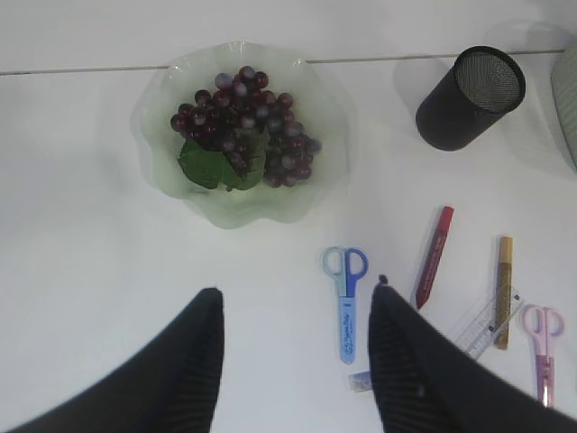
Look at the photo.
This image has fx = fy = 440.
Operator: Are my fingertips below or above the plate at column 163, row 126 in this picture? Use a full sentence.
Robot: The fingertips appear below the plate at column 163, row 126 in the picture.
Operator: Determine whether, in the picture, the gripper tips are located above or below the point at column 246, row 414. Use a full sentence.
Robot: The gripper tips appear above the point at column 246, row 414 in the picture.
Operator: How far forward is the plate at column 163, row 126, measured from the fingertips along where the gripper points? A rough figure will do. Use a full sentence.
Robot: In the gripper's forward direction, the gap from the tips to the plate at column 163, row 126 measures 0.36 m.
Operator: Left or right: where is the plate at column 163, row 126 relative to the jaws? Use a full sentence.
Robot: To grasp the plate at column 163, row 126, the jaws have to slide left.
